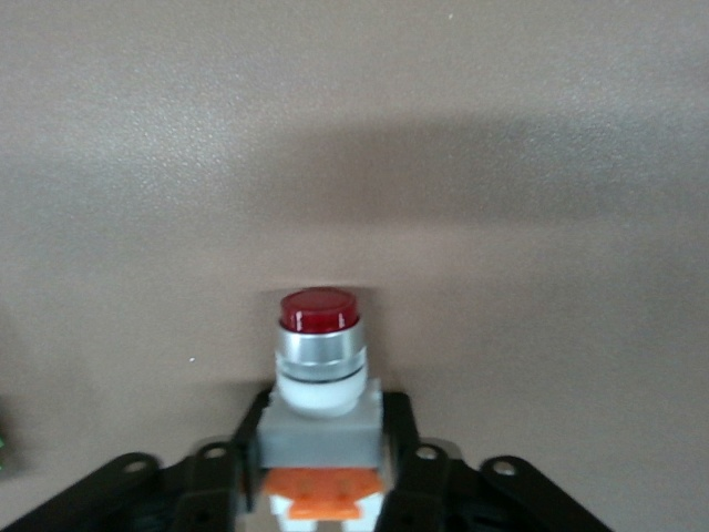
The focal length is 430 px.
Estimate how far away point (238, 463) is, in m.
0.116
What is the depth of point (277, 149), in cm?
13.3
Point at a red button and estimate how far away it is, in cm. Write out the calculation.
Location: (314, 310)
Edges: (281, 310), (357, 310)
Apparent size = 357 - 281 = 76 px
Physical size ≈ 2.3 cm
Distance = focal length · physical size / apparent size = 430 · 2.3 / 76 = 13.0 cm
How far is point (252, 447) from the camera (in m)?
0.127
